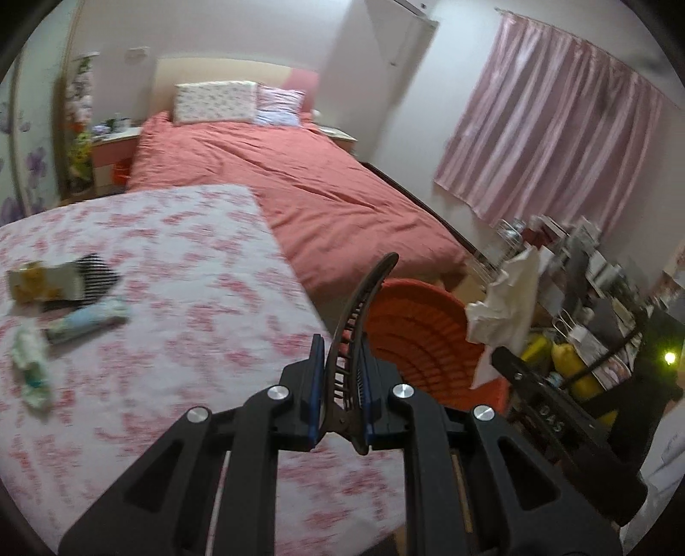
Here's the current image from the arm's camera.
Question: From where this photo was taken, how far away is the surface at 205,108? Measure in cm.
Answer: 146.1

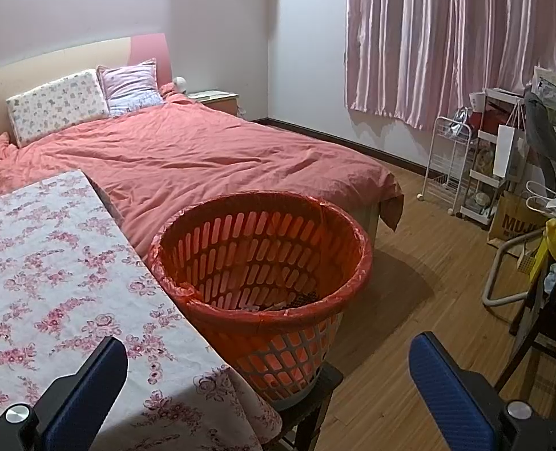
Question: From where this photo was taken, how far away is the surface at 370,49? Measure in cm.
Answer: 239.0

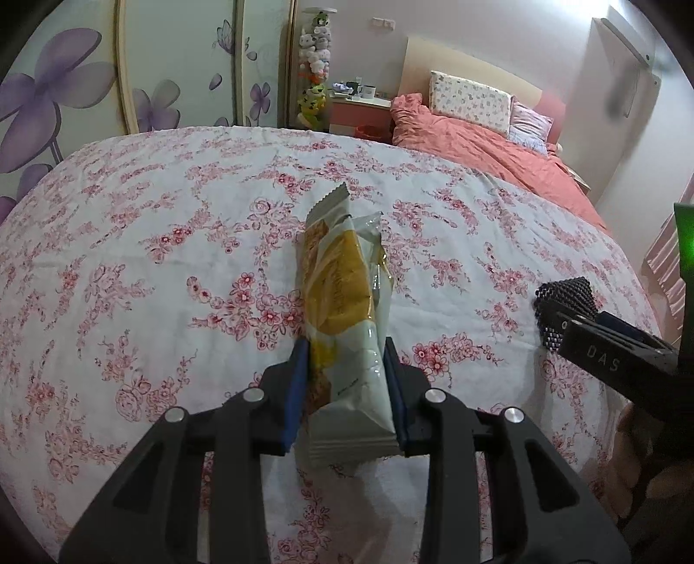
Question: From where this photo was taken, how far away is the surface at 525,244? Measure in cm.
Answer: 21.7

